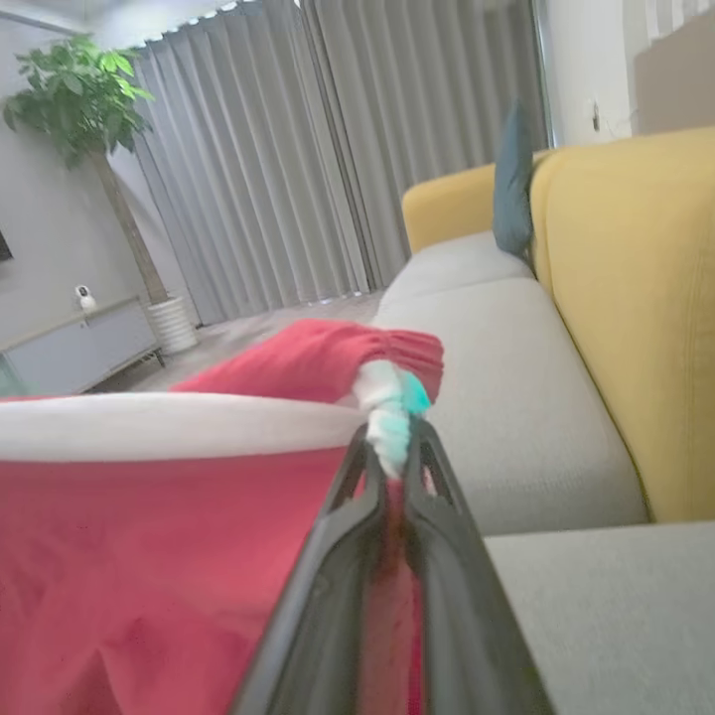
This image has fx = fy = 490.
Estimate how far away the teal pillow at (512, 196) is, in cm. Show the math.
Real span ≈ 50.6 cm
Opposite edges: (512, 106), (512, 253)
Span in pixels = 253 - 106 = 147 px
Distance from the camera = focal length × real span / span in pixels = 490 × 50.6 / 147 = 168.7 cm
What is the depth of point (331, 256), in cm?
384.2
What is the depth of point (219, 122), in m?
3.579
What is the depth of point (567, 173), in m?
1.197
